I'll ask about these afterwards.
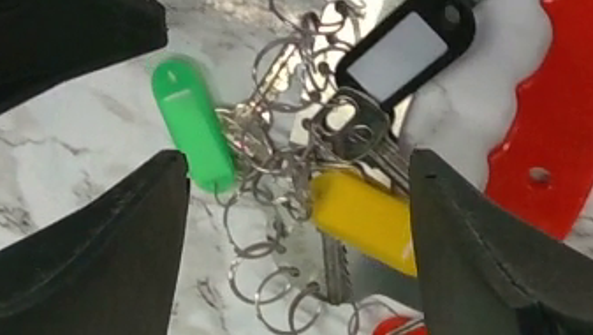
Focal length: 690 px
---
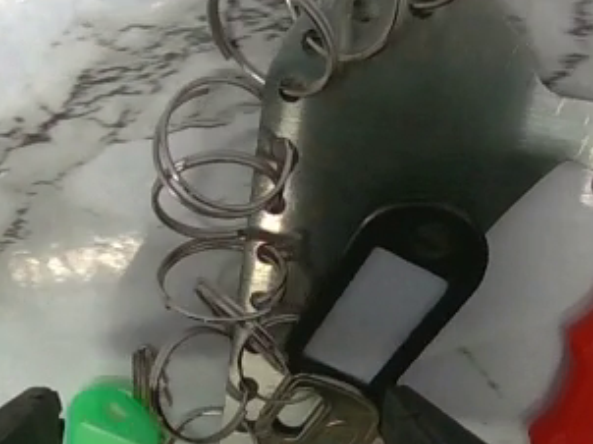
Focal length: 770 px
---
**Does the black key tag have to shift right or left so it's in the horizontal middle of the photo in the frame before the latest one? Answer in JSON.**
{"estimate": "left"}

